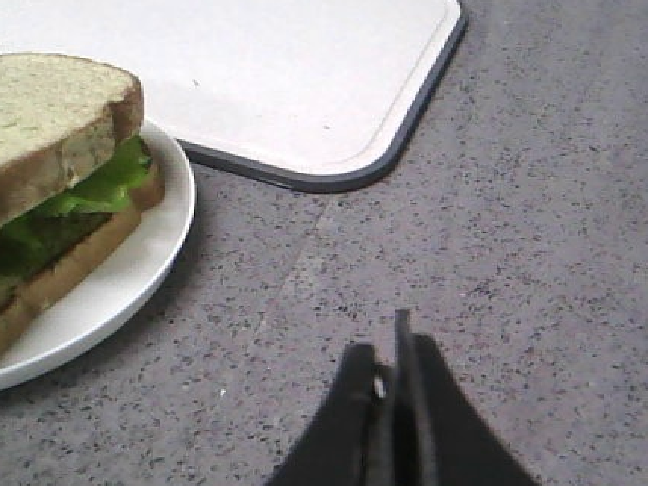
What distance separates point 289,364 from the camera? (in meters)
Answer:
About 0.298 meters.
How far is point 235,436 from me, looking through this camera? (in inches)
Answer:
Close to 10.8 inches.
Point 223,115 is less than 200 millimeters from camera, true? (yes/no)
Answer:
no
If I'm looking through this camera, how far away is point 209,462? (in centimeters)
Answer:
The camera is 26.7 centimeters from point 209,462.
